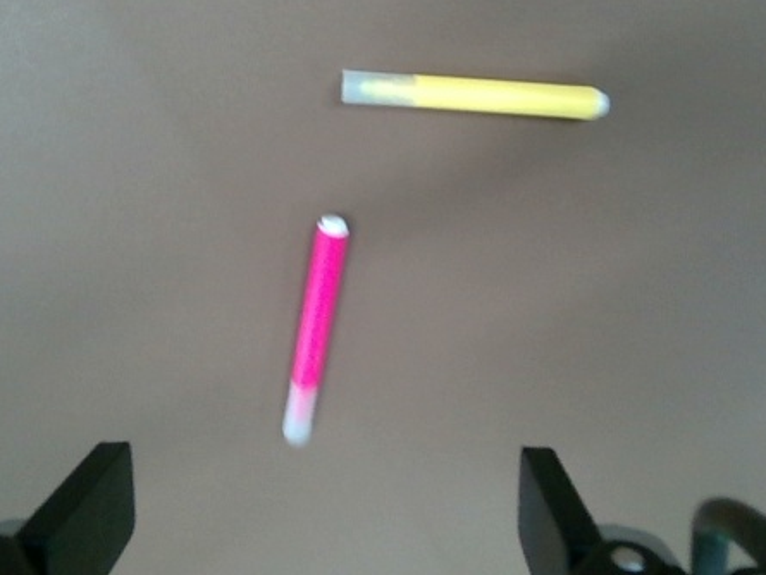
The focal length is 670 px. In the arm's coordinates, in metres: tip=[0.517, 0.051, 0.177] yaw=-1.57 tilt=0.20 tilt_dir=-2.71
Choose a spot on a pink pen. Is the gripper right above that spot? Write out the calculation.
Pink pen: at (331, 234)
Where the gripper would land: (319, 229)
Gap right in the picture ≈ 0.005 m
Gap up in the picture ≈ -0.003 m
Picture right, in the arm's axes = (cos(yaw), sin(yaw)) = (cos(-1.57), sin(-1.57)) = (0.001, -1.000)
Picture up, in the arm's axes = (-sin(yaw), cos(yaw)) = (1.000, 0.001)
Move = gap right × picture right + gap up × picture up = 0.005 × (0.001, -1.000) + (-0.003) × (1.000, 0.001) = (-0.003, -0.005) m
Goal = tip + move = (0.517, 0.051) + (-0.003, -0.005) = (0.514, 0.046) m
Distance to move = √((-0.003)² + (-0.005)²) = 0.006 m
Lined up (within 0.02 m)? 0.006 < 0.02, so yes
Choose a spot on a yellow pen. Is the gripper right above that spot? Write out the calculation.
Yellow pen: at (362, 86)
Where the gripper would land: (319, 229)
Gap right in the picture ≈ 0.022 m
Gap up in the picture ≈ 0.072 m
Picture right, in the arm's axes = (cos(yaw), sin(yaw)) = (cos(-1.57), sin(-1.57)) = (0.001, -1.000)
Picture up, in the arm's axes = (-sin(yaw), cos(yaw)) = (1.000, 0.001)
Move = gap right × picture right + gap up × picture up = 0.022 × (0.001, -1.000) + 0.072 × (1.000, 0.001) = (0.072, -0.022) m
Goal = tip + move = (0.517, 0.051) + (0.072, -0.022) = (0.589, 0.029) m
Distance to move = √(0.072² + (-0.022)²) = 0.075 m
Lined up (within 0.02 m)? 0.075 ≥ 0.02, so no
